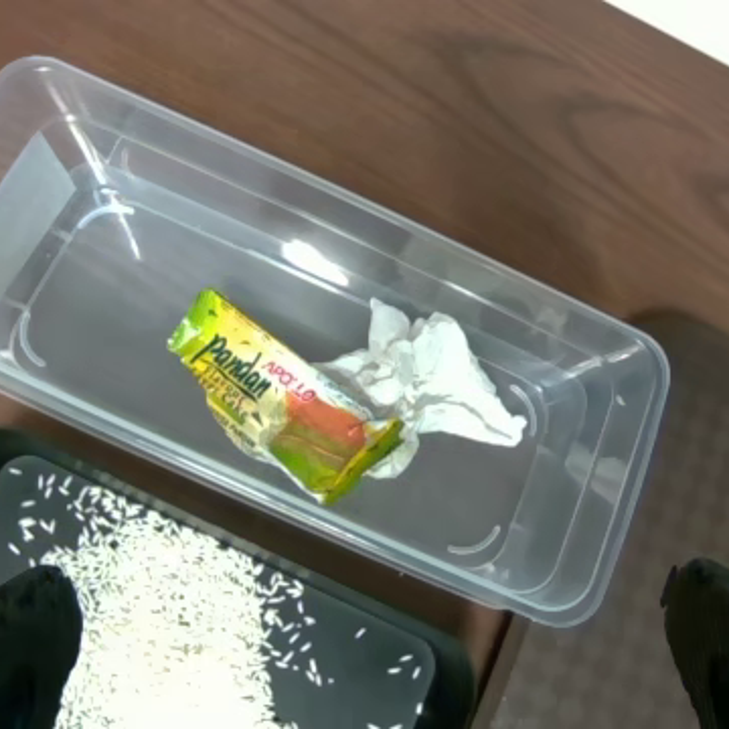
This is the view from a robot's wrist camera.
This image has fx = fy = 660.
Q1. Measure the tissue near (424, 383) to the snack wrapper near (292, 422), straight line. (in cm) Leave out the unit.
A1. 7.0

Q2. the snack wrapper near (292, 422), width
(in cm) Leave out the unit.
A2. 5.4

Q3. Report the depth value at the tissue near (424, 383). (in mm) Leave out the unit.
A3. 340

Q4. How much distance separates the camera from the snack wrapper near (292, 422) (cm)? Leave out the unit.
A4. 33.6

